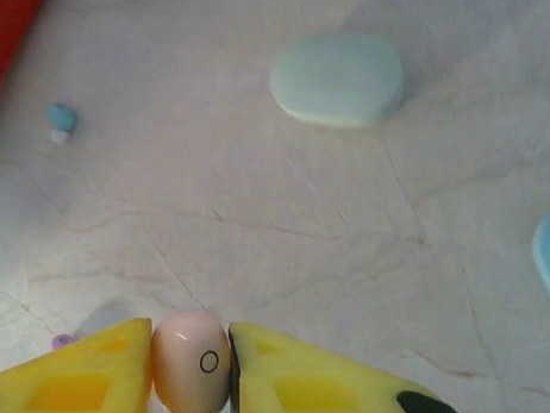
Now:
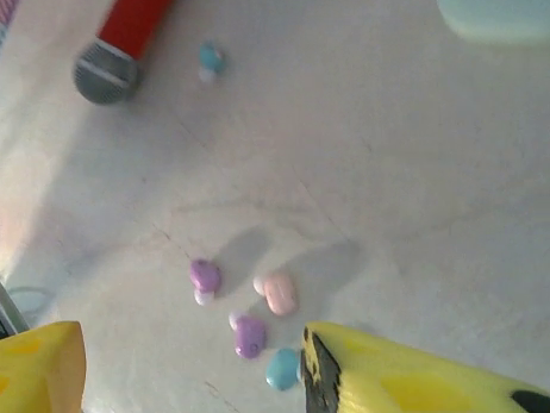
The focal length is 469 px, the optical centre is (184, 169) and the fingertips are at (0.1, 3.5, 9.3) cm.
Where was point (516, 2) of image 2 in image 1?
[333, 94]
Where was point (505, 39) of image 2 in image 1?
[327, 123]
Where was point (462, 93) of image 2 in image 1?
[296, 168]
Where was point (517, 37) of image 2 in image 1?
[336, 123]
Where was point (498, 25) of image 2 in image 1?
[320, 113]
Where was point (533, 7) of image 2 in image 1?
[347, 100]
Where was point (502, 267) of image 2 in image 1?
[336, 333]
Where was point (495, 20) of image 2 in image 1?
[318, 109]
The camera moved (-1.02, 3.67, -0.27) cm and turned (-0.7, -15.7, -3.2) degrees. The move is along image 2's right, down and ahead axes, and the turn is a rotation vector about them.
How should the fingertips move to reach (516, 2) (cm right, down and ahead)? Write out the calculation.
Match in image 1: (333, 94)
Lens distortion: small
Without the rotation = (333, 94) rotated by (0.7, 15.7, 3.2) degrees = (498, 91)
Disparity in y = 91 − 2 = 89 px
Pixels from centre = 91 − 169 = -78 px
Depth = (focal length × move down − pixels from centre × move ahead) ÷ disparity = (469 × 3.67 − (-78) × (-0.27)) ÷ 89 = (1721.23 − 21.06) ÷ 89 = 1700.17 ÷ 89 = 19.1 cm
Right of the camera ≈ 13.7 cm
Down from the camera ≈ -6.9 cm
From the fingertips = (right, down, depth) − fingertips = (13.7, -6.9, 19.1) − (0.1, 3.5, 9.3) = (13.6, -10.4, 9.8) cm
Between the fingers? no
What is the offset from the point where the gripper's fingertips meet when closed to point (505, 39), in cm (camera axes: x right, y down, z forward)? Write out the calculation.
Match in image 1: (327, 123)
Lens distortion: small
Without the rotation = (327, 123) rotated by (0.7, 15.7, 3.2) degrees = (488, 124)
Disparity in y = 124 − 39 = 85 px
Pixels from centre = 124 − 169 = -45 px
Depth = (focal length × move down − pixels from centre × move ahead) ÷ disparity = (469 × 3.67 − (-45) × (-0.27)) ÷ 85 = (1721.23 − 12.15) ÷ 85 = 1709.08 ÷ 85 = 20.1 cm
Right of the camera = (x − centre x) × depth ÷ focal length = (505 − 184) × 20.1 ÷ 469 = 13.8 cm
Down from the camera = (y − centre y) × depth ÷ focal length = (39 − 169) × 20.1 ÷ 469 = -5.6 cm
From the fingertips = (right, down, depth) − fingertips = (13.8, -5.6, 20.1) − (0.1, 3.5, 9.3) = (13.7, -9.1, 10.8) cm
Between the fingers? no
